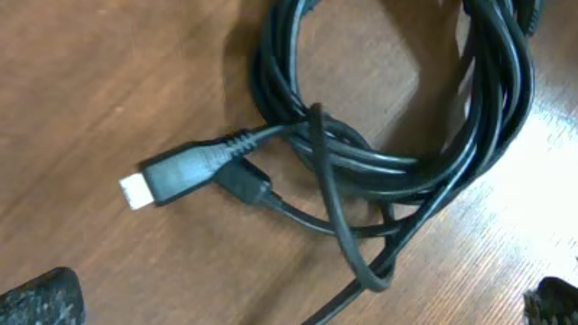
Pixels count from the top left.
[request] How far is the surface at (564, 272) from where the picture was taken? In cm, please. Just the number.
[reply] 24.0
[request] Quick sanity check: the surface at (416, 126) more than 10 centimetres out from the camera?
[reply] yes
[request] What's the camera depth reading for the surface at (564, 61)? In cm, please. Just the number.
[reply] 23.7
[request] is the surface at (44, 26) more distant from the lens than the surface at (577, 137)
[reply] no
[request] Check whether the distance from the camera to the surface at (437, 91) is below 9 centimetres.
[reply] no
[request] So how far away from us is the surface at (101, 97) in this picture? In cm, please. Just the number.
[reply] 19.8
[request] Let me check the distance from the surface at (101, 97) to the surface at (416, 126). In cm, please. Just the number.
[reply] 14.2
